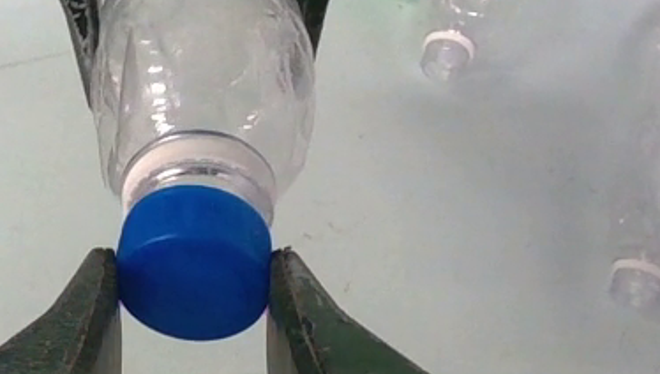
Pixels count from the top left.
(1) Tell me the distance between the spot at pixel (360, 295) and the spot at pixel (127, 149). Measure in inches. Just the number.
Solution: 12.5
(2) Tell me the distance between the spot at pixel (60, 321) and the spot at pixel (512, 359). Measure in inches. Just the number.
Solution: 16.3
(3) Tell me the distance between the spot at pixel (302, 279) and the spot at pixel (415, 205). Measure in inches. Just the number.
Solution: 14.5
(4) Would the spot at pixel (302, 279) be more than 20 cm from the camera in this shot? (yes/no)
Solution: no
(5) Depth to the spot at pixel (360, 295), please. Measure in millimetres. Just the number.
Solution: 459
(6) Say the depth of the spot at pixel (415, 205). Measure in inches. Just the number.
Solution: 19.3
